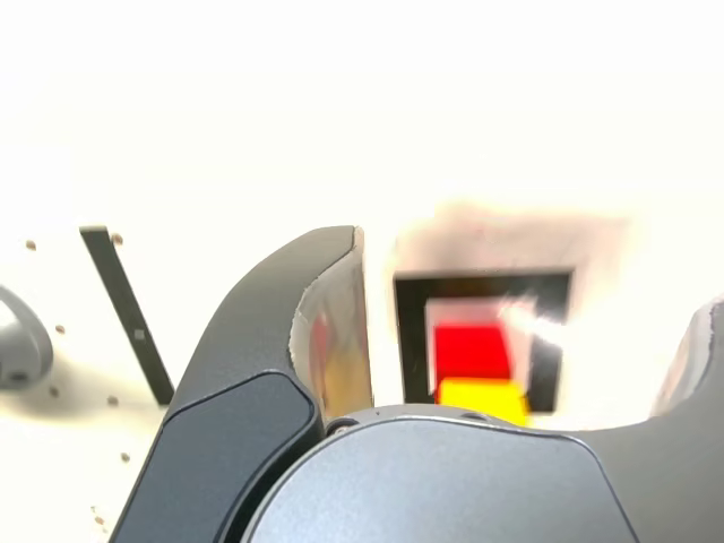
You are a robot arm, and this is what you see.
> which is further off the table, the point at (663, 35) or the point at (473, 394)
The point at (473, 394) is higher.
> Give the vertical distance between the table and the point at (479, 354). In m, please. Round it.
It's 0.03 meters up.
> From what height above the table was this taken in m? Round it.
It's 0.22 meters up.
